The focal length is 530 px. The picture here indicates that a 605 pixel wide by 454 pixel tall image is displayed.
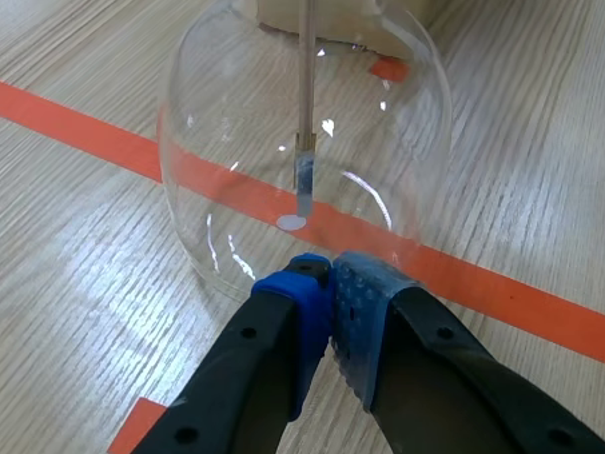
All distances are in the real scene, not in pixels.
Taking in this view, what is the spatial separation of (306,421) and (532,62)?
22.6cm

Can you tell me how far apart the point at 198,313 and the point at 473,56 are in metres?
0.20

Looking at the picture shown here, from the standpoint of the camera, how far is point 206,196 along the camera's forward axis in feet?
0.71

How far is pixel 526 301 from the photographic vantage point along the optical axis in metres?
0.19

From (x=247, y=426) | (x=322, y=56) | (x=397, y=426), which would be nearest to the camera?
(x=247, y=426)

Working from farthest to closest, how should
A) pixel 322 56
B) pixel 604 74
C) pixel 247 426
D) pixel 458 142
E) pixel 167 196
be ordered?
pixel 604 74 > pixel 458 142 > pixel 167 196 > pixel 322 56 > pixel 247 426

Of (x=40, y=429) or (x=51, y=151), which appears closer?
(x=40, y=429)

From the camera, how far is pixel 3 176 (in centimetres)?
22.4

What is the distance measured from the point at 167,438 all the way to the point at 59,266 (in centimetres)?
15.3

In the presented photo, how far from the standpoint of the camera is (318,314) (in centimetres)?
11.5

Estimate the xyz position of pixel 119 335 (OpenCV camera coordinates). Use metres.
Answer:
(-0.064, 0.038, 0.181)

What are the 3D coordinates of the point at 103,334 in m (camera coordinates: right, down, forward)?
(-0.070, 0.038, 0.181)

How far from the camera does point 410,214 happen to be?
0.22 meters

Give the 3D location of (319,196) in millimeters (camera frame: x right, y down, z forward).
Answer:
(7, -12, 219)

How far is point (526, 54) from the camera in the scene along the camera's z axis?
0.29 metres

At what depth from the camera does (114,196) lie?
0.717 ft

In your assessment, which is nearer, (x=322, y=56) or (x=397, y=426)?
(x=397, y=426)

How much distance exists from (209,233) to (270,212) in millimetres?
26

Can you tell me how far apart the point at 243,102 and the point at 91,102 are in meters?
0.15

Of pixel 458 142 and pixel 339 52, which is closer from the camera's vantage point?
pixel 339 52

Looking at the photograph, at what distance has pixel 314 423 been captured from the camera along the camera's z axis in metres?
0.16

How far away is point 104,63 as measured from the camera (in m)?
0.27
